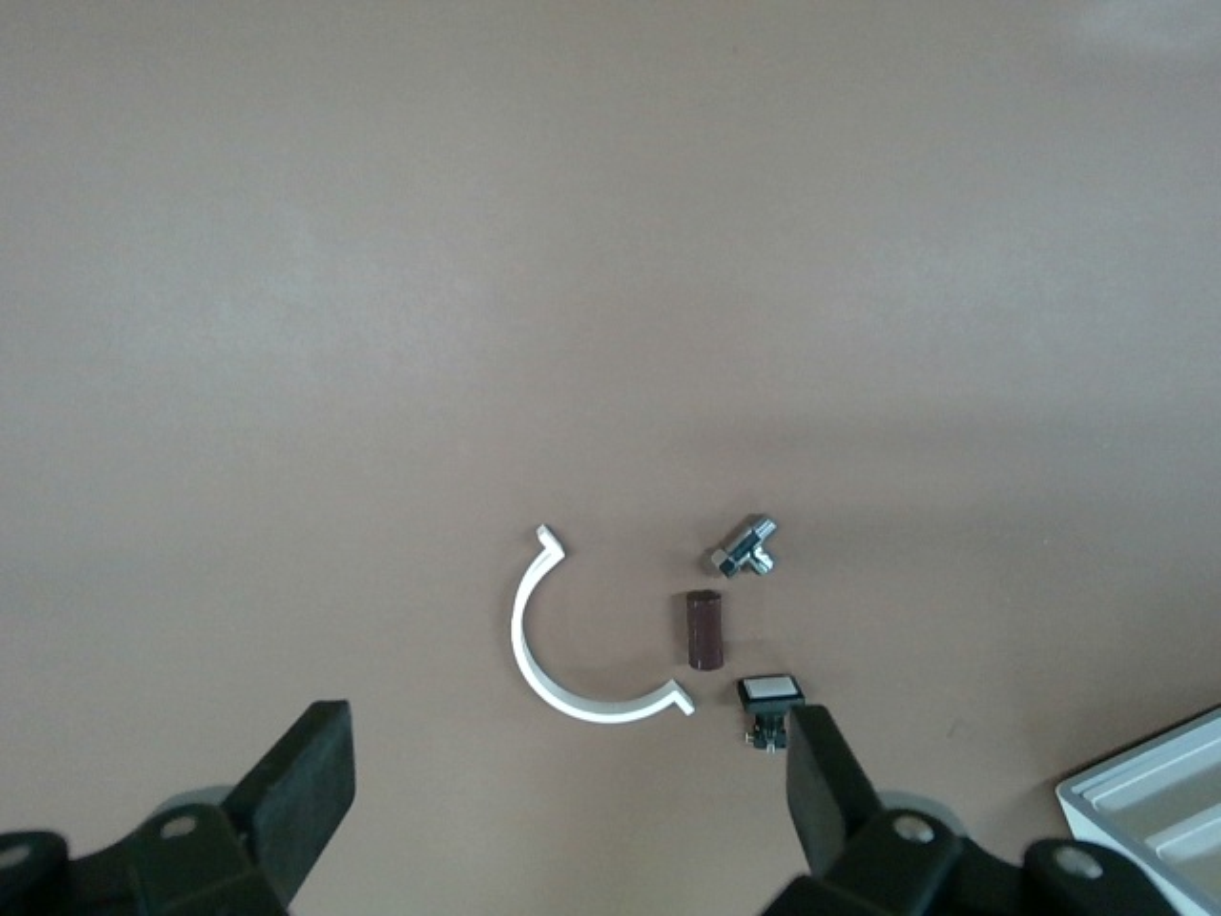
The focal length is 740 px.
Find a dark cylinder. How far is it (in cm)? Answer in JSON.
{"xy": [706, 653], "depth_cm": 60.8}
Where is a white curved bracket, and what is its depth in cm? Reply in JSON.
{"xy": [607, 714], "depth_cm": 61.3}
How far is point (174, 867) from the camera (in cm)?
9.8
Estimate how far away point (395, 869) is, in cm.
64.1
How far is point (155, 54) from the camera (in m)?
0.54
